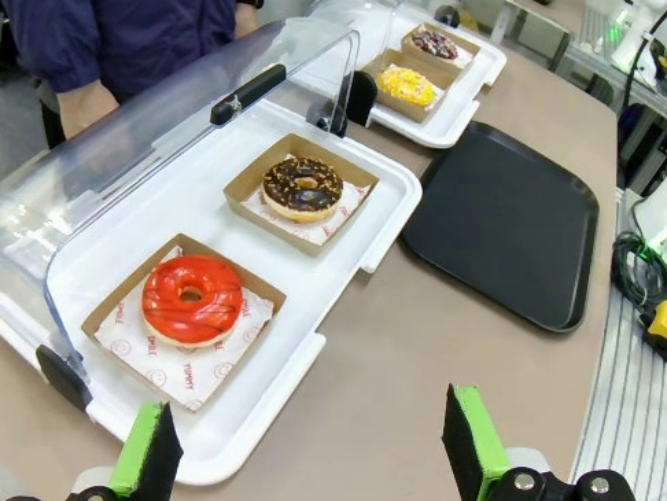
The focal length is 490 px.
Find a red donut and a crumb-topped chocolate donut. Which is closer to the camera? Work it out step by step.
Red donut: at (192, 294), depth ≈ 45.5 cm
Crumb-topped chocolate donut: at (302, 188), depth ≈ 56.3 cm
Compare the depths: 45.5 < 56.3
Closer to the camera: red donut
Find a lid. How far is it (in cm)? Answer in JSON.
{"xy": [293, 63], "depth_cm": 46.0}
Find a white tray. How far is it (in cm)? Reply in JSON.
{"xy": [220, 435], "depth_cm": 40.6}
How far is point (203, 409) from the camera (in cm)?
41.9
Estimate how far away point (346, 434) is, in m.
0.429
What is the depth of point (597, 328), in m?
0.544
